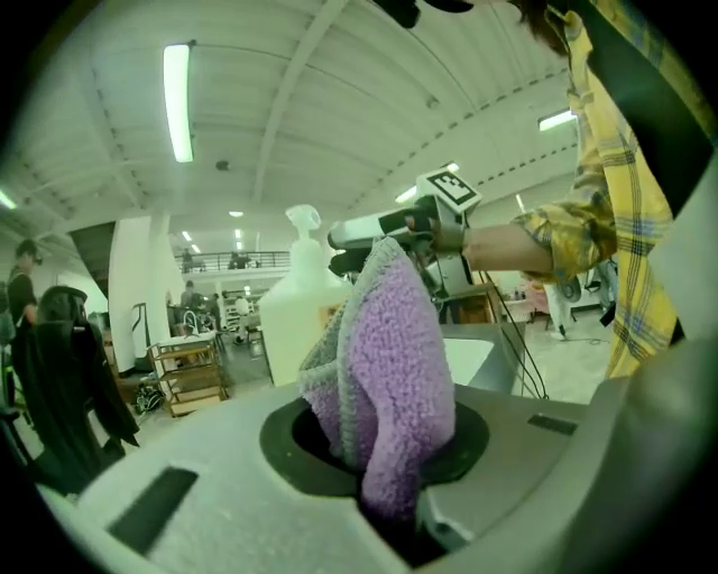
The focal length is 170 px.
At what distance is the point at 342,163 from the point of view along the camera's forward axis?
2195mm

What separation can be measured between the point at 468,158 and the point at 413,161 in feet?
3.36

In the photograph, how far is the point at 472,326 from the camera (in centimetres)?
67.5

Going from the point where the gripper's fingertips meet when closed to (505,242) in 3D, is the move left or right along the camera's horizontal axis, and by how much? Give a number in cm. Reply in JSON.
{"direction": "right", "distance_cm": 16.9}

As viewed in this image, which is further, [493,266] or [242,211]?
[242,211]

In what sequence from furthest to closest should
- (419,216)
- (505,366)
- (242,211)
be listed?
(242,211), (505,366), (419,216)

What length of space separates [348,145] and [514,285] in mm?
4141

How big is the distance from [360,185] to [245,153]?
1952 mm

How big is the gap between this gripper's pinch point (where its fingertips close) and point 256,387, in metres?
2.64

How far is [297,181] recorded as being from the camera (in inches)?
93.49

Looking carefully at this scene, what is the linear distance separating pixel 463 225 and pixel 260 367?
9.789 ft

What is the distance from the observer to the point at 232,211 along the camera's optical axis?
2176 millimetres

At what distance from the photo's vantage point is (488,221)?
3.40 m

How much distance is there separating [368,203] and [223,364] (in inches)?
149.78

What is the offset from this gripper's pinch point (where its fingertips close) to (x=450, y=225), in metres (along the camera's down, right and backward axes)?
(-0.117, 0.079, -0.048)

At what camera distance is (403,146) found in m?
1.99

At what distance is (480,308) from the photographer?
321.8cm

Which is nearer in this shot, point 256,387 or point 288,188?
point 256,387

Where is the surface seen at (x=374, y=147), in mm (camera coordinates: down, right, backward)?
(-1965, 125, -1973)

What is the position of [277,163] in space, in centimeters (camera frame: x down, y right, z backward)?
(-165.2, -115.4, -180.0)

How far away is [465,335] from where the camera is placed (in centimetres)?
60.2

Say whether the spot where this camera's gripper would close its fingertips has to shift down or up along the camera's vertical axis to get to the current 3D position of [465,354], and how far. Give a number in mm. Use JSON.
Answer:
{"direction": "down", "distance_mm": 144}

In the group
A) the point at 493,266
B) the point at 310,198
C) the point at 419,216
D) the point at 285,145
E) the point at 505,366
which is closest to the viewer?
the point at 419,216

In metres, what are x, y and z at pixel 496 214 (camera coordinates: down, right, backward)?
(-1.720, 3.072, -3.220)

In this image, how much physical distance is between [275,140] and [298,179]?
2.785 feet

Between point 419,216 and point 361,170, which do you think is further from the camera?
point 361,170

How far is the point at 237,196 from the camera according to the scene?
7.245 feet
